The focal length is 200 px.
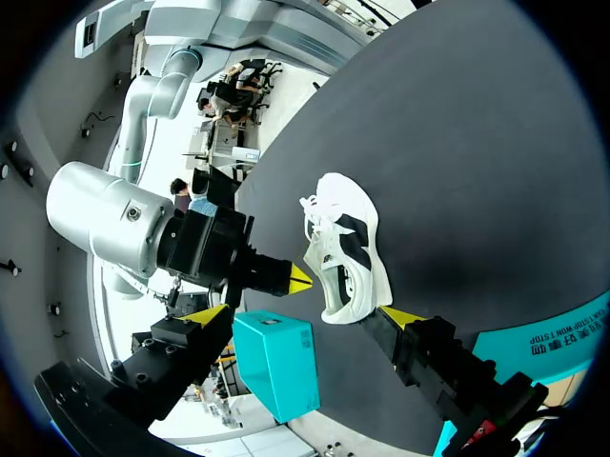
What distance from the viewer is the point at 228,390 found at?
2.15m

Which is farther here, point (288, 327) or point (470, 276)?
point (288, 327)

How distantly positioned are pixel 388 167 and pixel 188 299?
278.6cm

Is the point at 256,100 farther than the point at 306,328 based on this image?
Yes

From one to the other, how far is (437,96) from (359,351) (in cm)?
51.5

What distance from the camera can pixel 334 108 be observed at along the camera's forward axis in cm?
44.9

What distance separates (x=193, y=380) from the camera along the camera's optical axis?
57 mm

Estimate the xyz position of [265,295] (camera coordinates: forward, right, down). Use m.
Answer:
(0.754, -0.148, 0.244)

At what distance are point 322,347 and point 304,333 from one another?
0.204ft

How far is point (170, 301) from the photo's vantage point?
174mm

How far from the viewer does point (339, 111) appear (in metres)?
0.43

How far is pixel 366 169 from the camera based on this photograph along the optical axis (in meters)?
0.37

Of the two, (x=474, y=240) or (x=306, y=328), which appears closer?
(x=474, y=240)

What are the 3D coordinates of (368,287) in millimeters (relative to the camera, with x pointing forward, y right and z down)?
(295, 101, 84)

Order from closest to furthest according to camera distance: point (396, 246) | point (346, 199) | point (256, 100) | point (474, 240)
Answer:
point (474, 240) < point (396, 246) < point (346, 199) < point (256, 100)

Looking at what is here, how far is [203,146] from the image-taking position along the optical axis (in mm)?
3048

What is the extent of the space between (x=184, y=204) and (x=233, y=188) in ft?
4.28

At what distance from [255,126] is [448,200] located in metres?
3.76

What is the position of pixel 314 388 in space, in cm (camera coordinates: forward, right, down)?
(45.2, 3.1, 44.8)

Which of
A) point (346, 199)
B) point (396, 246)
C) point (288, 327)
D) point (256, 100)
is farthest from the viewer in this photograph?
point (256, 100)

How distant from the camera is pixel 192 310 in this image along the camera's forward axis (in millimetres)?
2275

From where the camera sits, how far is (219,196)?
179.9cm

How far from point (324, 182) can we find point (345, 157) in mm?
84
